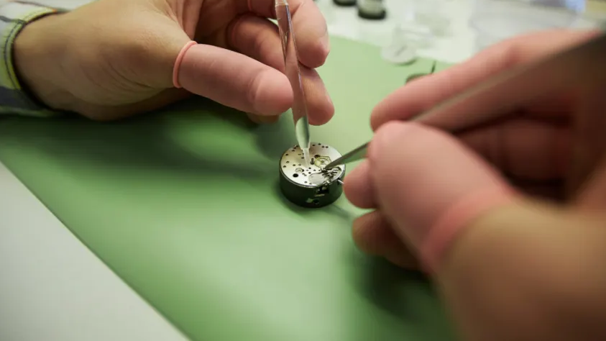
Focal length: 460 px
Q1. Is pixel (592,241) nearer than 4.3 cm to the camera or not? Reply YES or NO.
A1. NO

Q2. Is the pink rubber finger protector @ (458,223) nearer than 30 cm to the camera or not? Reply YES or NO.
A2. YES

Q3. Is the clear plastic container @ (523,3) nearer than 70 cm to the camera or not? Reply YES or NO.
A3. YES

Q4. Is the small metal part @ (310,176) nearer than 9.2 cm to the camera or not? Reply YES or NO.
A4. NO

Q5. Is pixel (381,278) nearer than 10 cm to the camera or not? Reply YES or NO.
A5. NO

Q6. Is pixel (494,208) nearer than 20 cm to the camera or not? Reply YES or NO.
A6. YES

